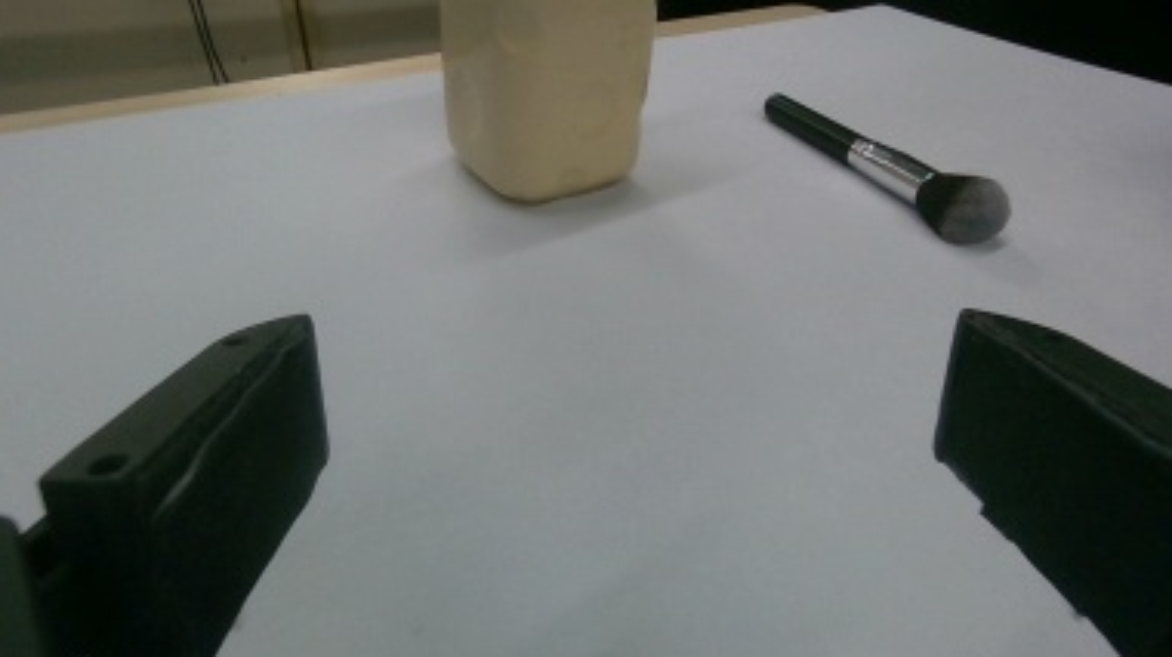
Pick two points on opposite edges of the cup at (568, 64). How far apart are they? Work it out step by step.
Physical size ≈ 9.4 cm
Edges: (445, 64), (649, 64)
Size in the image = 649 - 445 = 204 px
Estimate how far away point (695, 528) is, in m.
0.186
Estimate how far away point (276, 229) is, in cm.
29.7
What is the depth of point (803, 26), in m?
0.605
